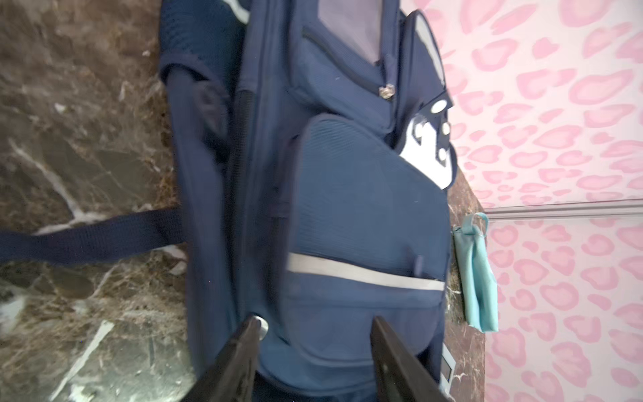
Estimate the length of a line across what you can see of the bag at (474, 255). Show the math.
True size ≈ 26.1 cm
Opposite edges: (468, 214), (485, 331)
Size in pixels = √((485 - 468)² + (331 - 214)²) = 118 px
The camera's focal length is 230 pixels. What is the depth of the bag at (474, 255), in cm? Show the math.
Distance = focal length · true size / size in pixels = 230 · 26.1 / 118 = 50.9 cm
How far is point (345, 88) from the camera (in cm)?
19.3
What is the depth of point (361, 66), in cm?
20.9
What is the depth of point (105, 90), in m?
0.14
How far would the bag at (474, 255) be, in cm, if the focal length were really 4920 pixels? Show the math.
Distance = focal length · true size / size in pixels = 4920 · 26.1 / 118 = 1088.2 cm
